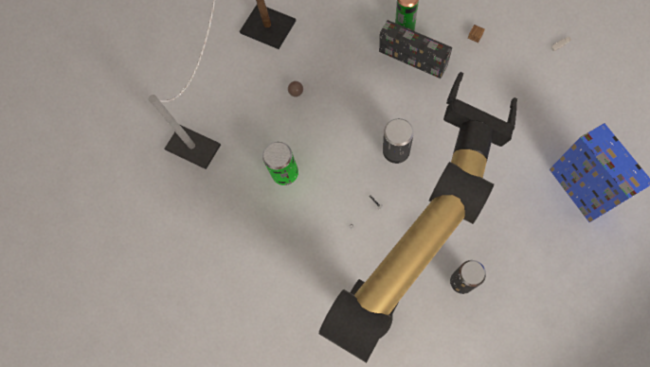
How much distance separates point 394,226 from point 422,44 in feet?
1.447

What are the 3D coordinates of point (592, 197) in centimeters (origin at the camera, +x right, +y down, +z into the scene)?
(57.3, 2.9, 112.5)

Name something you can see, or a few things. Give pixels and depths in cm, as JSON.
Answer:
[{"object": "can", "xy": [406, 8], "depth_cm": 126.6}]

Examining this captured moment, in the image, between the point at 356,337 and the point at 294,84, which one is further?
the point at 294,84

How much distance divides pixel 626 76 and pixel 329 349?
98.0cm

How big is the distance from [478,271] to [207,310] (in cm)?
59.3

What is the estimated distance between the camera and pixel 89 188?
1316 millimetres

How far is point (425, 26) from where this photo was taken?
1.386m

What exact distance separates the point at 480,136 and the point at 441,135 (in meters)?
0.372

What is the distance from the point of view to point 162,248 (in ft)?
4.117

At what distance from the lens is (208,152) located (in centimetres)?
130.5

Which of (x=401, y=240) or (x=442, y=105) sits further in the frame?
(x=442, y=105)

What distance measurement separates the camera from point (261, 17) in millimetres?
1365

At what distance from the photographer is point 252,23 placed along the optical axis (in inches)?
55.58

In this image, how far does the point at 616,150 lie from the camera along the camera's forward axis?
103.8 centimetres

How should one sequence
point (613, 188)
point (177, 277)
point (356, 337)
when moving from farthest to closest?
point (177, 277) > point (613, 188) > point (356, 337)

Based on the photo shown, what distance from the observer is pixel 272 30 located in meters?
1.400

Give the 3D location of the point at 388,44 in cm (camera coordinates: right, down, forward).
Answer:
(15.8, -34.7, 132.0)
